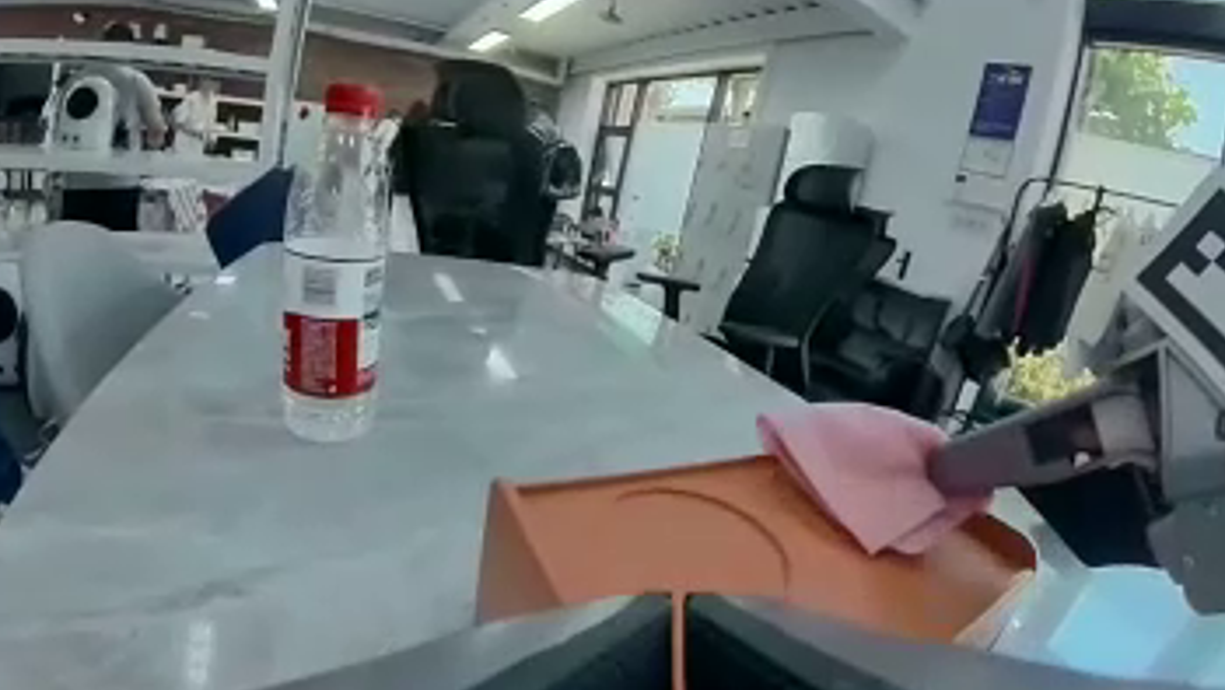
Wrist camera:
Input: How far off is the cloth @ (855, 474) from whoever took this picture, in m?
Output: 0.256 metres
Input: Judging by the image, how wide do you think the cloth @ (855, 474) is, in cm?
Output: 9.5 centimetres
